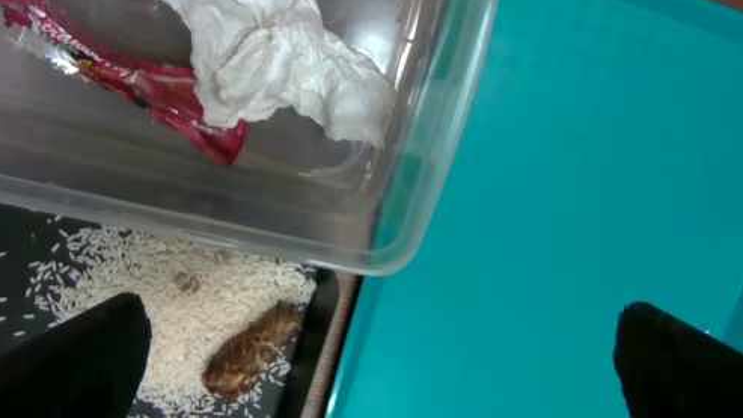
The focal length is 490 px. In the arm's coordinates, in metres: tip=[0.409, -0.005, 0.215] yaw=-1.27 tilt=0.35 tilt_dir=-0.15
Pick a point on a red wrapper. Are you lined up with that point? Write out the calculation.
Red wrapper: at (157, 85)
Going straight down, the gripper lands at: (327, 152)
Offset right in the image ≈ -0.091 m
Offset up in the image ≈ 0.042 m
Image right, in the arm's axes = (cos(yaw), sin(yaw)) = (cos(-1.27), sin(-1.27)) = (0.296, -0.955)
Image up, in the arm's axes = (-sin(yaw), cos(yaw)) = (0.955, 0.296)
Move = offset right * image right + offset up * image up = -0.091 * (0.296, -0.955) + 0.042 * (0.955, 0.296) = (0.013, 0.099) m
New position = tip + move = (0.409, -0.005) + (0.013, 0.099) = (0.422, 0.094) m
Distance to move = sqrt(0.013^2 + 0.099^2) = 0.100 m
Lined up (within 0.02 m)? 0.100 >= 0.02, so no
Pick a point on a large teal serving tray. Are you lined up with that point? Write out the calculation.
Large teal serving tray: at (662, 109)
Going straight down, the gripper lands at: (327, 152)
Offset right in the image ≈ 0.233 m
Offset up in the image ≈ 0.027 m
Image right, in the arm's axes = (cos(yaw), sin(yaw)) = (cos(-1.27), sin(-1.27)) = (0.296, -0.955)
Image up, in the arm's axes = (-sin(yaw), cos(yaw)) = (0.955, 0.296)
Move = offset right * image right + offset up * image up = 0.233 * (0.296, -0.955) + 0.027 * (0.955, 0.296) = (0.095, -0.215) m
New position = tip + move = (0.409, -0.005) + (0.095, -0.215) = (0.504, -0.220) m
Distance to move = sqrt(0.095^2 + (-0.215)^2) = 0.235 m
Lined up (within 0.02 m)? 0.235 >= 0.02, so no
